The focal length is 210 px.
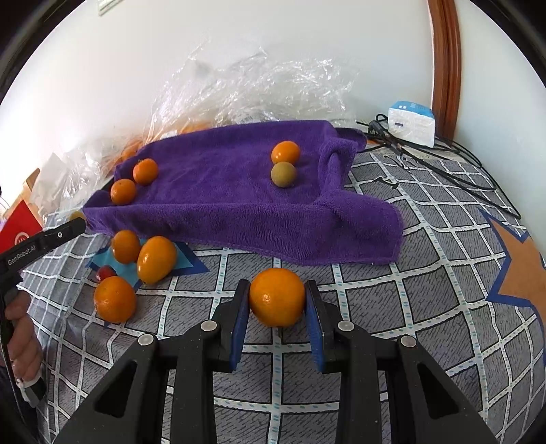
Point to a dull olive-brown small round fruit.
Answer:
[283, 174]

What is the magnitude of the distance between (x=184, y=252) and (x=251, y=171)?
0.12 m

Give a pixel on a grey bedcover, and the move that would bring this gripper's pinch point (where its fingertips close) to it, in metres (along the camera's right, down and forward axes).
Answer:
(427, 301), offset (0.099, 0.010, -0.020)

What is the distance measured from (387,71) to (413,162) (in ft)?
0.93

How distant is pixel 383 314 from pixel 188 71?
46.4cm

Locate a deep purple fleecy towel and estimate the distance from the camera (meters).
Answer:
(239, 191), 0.217 meters

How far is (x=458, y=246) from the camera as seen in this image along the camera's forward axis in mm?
132

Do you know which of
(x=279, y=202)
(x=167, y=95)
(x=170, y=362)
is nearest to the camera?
(x=170, y=362)

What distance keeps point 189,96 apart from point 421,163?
1.479ft

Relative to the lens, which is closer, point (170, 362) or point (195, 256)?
point (170, 362)

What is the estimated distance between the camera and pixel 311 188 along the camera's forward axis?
0.21 m

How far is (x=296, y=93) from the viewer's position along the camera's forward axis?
330 millimetres

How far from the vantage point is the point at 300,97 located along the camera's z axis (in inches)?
13.15

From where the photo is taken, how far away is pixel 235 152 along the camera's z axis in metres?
0.29

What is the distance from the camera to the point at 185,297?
14.2 cm

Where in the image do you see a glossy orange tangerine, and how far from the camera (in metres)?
(277, 297), 0.097 metres

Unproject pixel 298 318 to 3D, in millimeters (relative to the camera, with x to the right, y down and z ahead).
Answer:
(11, 45, 104)

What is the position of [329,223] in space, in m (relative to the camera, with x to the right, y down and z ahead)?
(0.035, -0.006, 0.136)

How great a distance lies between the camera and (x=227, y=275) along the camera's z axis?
15.3 centimetres

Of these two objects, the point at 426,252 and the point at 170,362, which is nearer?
the point at 170,362

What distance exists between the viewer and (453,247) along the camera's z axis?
0.13 m
